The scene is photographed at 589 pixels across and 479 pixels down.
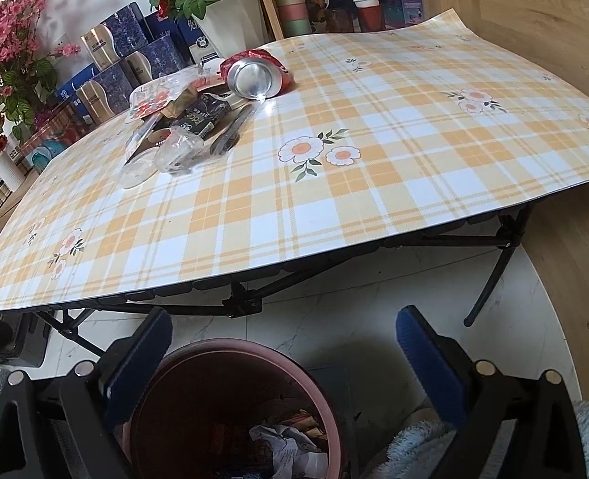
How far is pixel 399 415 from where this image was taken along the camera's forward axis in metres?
0.463

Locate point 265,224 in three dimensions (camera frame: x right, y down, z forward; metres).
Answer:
(-0.019, -0.010, 0.178)

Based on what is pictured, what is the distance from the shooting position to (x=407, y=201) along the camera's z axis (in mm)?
162

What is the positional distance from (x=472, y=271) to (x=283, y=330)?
49.6 cm

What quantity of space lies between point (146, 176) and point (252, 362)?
0.244m

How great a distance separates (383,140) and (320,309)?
0.520 meters

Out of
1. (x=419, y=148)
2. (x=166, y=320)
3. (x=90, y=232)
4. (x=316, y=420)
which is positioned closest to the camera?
(x=166, y=320)

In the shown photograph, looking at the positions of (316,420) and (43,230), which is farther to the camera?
(316,420)

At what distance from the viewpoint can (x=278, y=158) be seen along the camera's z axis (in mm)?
223

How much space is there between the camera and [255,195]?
200 millimetres

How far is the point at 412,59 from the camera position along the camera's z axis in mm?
331

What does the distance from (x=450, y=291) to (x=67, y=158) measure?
0.990 metres

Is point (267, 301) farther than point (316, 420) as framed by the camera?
Yes

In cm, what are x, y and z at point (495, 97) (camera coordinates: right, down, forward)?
(22.4, -15.3, 22.2)

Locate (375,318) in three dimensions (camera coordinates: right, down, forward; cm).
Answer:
(18.7, 18.1, 61.5)

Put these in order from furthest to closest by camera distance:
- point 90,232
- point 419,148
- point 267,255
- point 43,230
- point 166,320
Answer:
1. point 43,230
2. point 90,232
3. point 419,148
4. point 267,255
5. point 166,320

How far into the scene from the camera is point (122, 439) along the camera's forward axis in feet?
0.749

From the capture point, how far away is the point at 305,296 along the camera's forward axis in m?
0.697

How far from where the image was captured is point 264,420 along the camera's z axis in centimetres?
39.9

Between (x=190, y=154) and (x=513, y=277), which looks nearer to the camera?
(x=190, y=154)

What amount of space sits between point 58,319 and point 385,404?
2.287 feet

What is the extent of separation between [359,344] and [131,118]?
24.09 inches

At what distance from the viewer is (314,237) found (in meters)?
0.162
